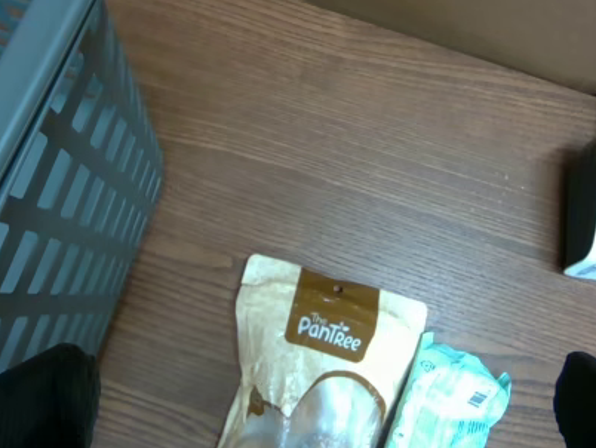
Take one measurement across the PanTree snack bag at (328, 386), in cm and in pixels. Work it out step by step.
Actual size ≈ 12.2 cm
Edge pixels: (240, 363), (392, 403)
Size in the image = √((392 − 240)² + (403 − 363)²) = 157 px
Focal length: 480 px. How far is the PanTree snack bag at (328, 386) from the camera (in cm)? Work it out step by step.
Depth = focal length × actual size / size in the image = 480 × 12.2 / 157 = 37.3 cm
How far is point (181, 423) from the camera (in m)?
0.378
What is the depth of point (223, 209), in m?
0.416
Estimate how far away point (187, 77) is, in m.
0.440
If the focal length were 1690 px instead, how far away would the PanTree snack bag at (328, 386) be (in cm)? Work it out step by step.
Depth = focal length × actual size / size in the image = 1690 × 12.2 / 157 = 131.3 cm
